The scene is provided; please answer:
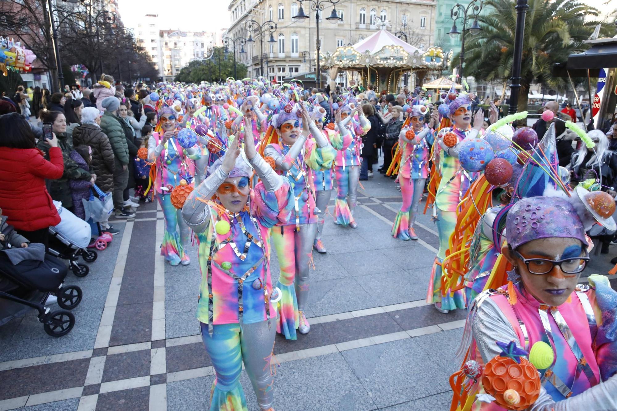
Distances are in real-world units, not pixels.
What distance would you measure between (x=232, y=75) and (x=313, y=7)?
1113cm

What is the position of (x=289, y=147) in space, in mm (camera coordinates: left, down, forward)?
(181, -565, 3859)

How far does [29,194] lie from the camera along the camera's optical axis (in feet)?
13.1

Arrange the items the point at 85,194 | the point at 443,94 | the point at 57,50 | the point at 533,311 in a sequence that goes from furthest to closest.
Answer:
the point at 57,50 > the point at 443,94 > the point at 85,194 > the point at 533,311

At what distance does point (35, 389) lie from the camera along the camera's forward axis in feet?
9.86

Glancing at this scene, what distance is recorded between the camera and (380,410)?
2848 mm

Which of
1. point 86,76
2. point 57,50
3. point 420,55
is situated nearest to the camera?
point 57,50

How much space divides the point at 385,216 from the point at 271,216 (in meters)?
5.12

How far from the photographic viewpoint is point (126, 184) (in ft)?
23.9

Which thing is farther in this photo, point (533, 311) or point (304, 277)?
point (304, 277)

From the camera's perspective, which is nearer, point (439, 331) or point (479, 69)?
point (439, 331)

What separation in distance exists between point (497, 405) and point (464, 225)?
4.60 feet

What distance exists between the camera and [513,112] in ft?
19.6

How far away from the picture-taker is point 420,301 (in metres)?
4.36

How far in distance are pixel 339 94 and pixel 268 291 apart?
12.3 meters

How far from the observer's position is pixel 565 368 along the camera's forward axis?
151 cm

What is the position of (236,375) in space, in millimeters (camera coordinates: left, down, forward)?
(422, 999, 2340)

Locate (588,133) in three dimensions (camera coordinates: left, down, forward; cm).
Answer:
(-391, -100, 556)

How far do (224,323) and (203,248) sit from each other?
1.45 feet

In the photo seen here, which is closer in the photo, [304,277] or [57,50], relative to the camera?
[304,277]

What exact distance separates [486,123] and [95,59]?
2306 centimetres

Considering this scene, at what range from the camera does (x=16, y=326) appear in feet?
12.6

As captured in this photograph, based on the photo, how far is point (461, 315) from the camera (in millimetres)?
4094
